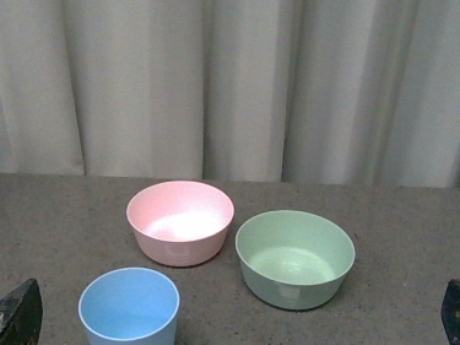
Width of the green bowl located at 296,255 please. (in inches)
Around 4.5 inches, I'd say.

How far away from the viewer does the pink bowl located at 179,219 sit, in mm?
It's about 607 millimetres away.

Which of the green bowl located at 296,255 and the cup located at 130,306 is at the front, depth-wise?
The cup is closer to the camera.

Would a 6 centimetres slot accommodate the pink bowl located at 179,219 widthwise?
Nope

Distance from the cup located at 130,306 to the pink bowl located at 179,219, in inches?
I'd say 8.0 inches.

